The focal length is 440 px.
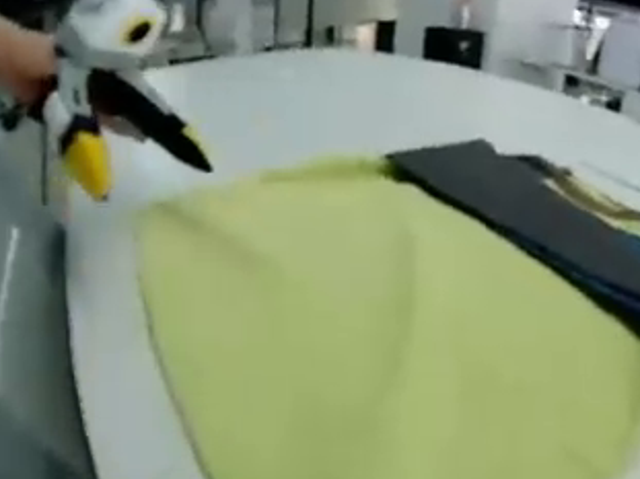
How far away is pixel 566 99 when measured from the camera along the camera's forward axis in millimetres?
906

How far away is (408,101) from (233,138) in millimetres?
335

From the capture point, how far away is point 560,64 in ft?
7.388

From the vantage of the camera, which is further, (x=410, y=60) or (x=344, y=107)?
(x=410, y=60)

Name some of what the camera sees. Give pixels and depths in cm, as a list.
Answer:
- yellow-green sheet [389, 373]: 18.6 cm
- dark folded garment [573, 229]: 29.5 cm

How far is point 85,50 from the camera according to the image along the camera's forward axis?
0.908 ft

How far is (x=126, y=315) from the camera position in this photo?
244 mm

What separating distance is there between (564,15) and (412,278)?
3307 mm

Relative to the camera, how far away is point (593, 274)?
9.33 inches

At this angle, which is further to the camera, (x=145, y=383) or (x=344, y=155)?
(x=344, y=155)

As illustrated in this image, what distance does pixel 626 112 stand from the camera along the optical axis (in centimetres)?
185.4

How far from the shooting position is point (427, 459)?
0.146 m

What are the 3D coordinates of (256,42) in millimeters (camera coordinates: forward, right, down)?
(5541, -982, -2745)

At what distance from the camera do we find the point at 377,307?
0.227 meters

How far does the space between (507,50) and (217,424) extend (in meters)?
2.949

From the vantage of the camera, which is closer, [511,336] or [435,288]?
[511,336]

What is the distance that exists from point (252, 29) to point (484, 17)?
389.1 centimetres

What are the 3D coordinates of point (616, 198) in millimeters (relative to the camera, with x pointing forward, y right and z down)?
(386, 313, -55)
